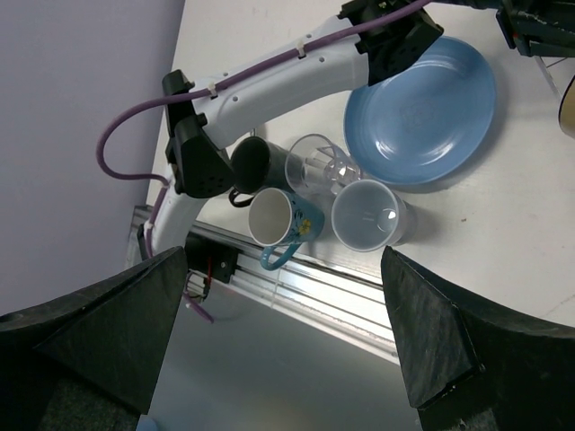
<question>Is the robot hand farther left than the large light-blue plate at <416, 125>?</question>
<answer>Yes.</answer>
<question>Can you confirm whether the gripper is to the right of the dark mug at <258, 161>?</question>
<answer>Yes.</answer>
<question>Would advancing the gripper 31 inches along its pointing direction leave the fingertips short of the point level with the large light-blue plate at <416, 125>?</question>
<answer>No.</answer>
